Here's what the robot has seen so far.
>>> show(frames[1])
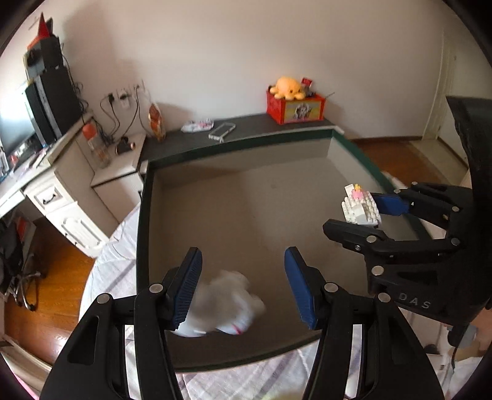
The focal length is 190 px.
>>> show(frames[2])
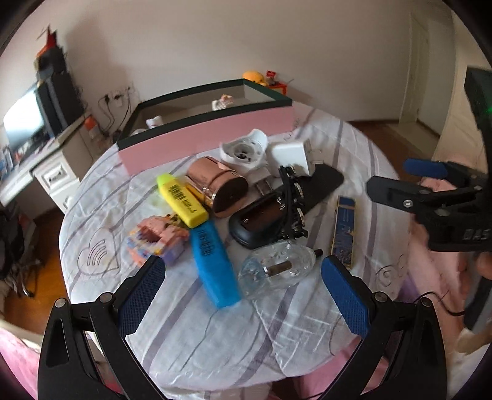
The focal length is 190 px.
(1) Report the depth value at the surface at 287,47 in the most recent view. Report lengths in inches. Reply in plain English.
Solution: Relative to the camera, the surface at 287,47 in the most recent view sits at a depth of 44 in.
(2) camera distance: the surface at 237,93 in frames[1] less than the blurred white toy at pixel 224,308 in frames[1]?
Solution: Nope
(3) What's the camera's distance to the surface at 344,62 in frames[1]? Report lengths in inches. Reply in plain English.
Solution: Measured from the camera, the surface at 344,62 in frames[1] is 38 in away.
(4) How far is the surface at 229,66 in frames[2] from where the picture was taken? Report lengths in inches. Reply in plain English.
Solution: The surface at 229,66 in frames[2] appears at a camera distance of 44 in.
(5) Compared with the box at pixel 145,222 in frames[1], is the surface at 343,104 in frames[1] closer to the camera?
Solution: Nope
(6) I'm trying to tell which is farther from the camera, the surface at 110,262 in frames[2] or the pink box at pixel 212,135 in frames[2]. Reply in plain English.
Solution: Comparing how far the surface at 110,262 in frames[2] and the pink box at pixel 212,135 in frames[2] are from the camera, the farther is the pink box at pixel 212,135 in frames[2].
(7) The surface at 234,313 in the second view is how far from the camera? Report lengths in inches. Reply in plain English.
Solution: The surface at 234,313 in the second view sits 5 in from the camera.
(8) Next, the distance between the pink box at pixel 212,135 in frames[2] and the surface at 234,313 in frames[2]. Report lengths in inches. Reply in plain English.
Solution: From the pink box at pixel 212,135 in frames[2] to the surface at 234,313 in frames[2] it is 9 in.
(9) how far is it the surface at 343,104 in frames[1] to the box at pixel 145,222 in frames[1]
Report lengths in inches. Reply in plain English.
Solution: The Euclidean distance from the surface at 343,104 in frames[1] to the box at pixel 145,222 in frames[1] measures 65 in.
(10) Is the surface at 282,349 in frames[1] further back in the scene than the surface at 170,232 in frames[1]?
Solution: Nope
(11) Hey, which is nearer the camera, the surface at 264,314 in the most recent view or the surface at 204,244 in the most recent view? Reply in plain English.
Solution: Checking the surface at 264,314 in the most recent view against the surface at 204,244 in the most recent view, the one with less depth is the surface at 264,314 in the most recent view.
